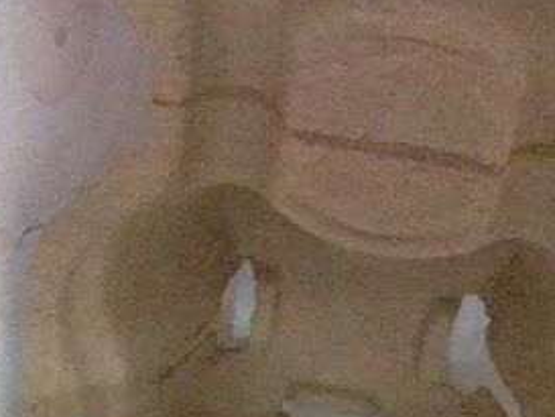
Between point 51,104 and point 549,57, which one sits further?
point 51,104

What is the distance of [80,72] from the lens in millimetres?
163

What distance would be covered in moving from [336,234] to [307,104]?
20mm

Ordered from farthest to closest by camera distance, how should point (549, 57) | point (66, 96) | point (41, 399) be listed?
1. point (66, 96)
2. point (41, 399)
3. point (549, 57)

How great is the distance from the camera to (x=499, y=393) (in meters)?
0.163

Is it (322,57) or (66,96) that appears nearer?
(322,57)

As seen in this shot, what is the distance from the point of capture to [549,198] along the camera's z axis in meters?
0.112

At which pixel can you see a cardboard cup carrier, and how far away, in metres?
(373, 155), 0.111 metres

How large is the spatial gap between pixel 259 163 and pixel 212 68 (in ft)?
0.051

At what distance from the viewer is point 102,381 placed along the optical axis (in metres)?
0.133

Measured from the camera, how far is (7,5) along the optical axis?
159 millimetres

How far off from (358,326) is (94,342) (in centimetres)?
6.0

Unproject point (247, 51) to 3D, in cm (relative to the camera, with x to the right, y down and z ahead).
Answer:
(-0.4, -2.2, 11.3)

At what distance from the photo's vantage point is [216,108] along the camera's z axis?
11.7 cm

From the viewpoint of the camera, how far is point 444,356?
0.169 meters

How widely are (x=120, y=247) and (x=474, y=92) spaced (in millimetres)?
59

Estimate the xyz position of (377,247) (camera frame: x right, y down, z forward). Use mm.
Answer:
(15, 6, 118)

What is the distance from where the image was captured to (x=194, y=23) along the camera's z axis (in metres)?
0.111
